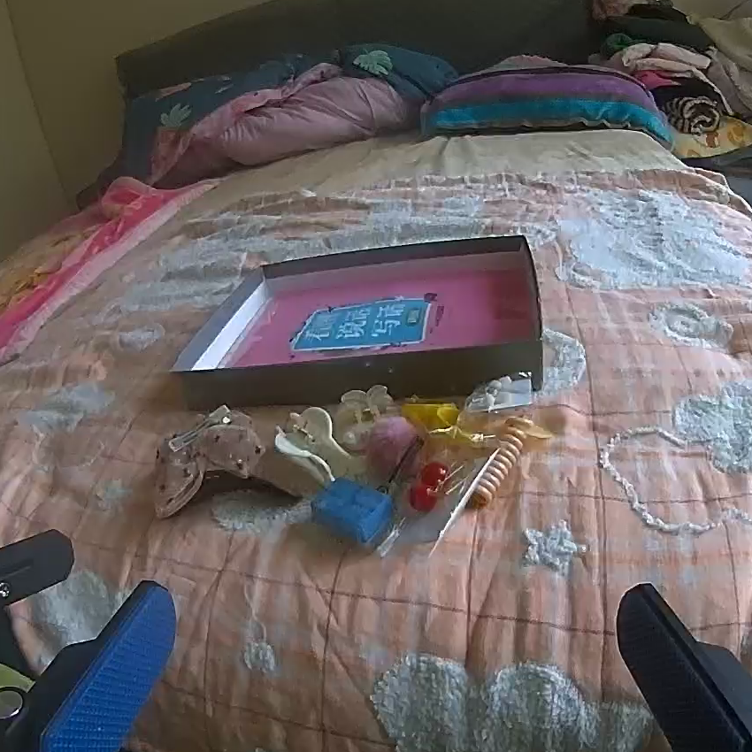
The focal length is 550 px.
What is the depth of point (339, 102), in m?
1.312
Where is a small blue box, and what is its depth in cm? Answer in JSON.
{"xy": [355, 510], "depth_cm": 31.4}
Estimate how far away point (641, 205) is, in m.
0.670
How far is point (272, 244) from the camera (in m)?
0.745
